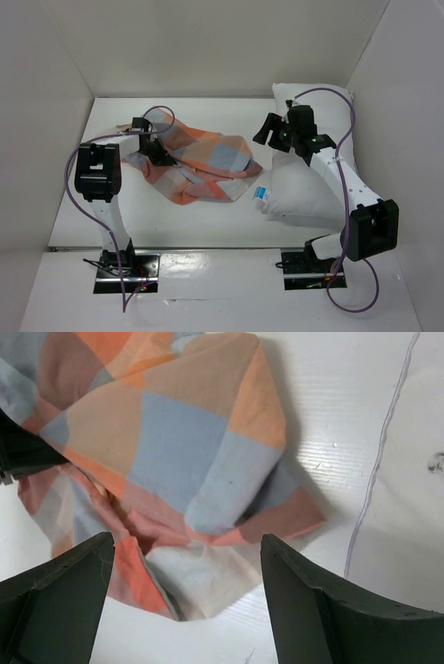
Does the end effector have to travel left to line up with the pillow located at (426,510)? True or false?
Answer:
False.
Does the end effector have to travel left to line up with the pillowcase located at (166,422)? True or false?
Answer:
True.
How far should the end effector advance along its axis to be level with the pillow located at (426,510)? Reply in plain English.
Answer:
The pillow located at (426,510): 7.9 cm.
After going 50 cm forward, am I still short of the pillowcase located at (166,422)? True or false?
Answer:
False.
